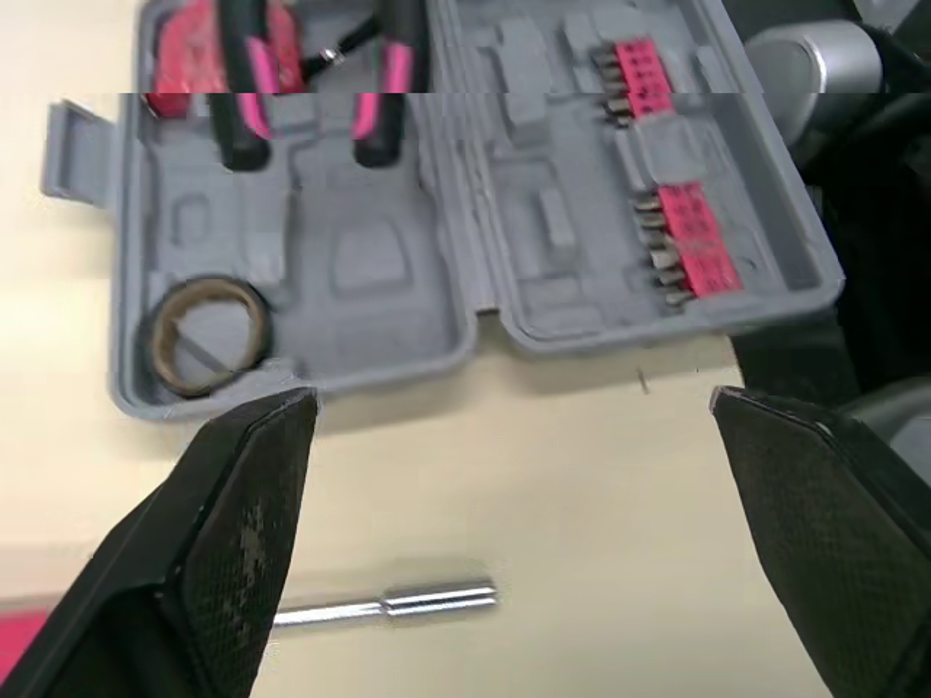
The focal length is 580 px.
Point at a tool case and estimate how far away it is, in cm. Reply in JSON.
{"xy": [505, 214], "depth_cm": 21.7}
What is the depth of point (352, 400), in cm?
20.4
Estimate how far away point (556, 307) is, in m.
0.20
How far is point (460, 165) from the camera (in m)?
0.21
